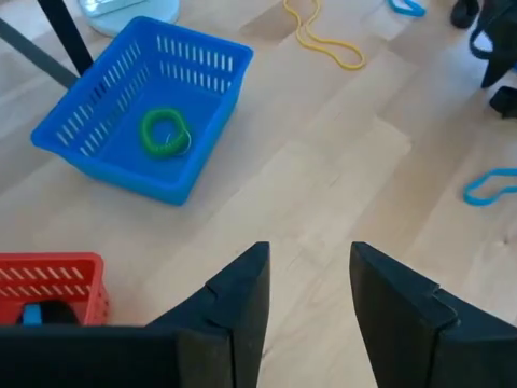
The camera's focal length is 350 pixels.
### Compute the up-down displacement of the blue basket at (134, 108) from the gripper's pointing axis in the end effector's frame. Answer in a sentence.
In the gripper frame, the blue basket at (134, 108)'s up/down displacement from the approach line is 0.9 in up.

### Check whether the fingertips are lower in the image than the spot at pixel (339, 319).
No.

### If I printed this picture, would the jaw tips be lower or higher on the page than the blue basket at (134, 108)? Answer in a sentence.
In the picture, the jaw tips appear lower than the blue basket at (134, 108).

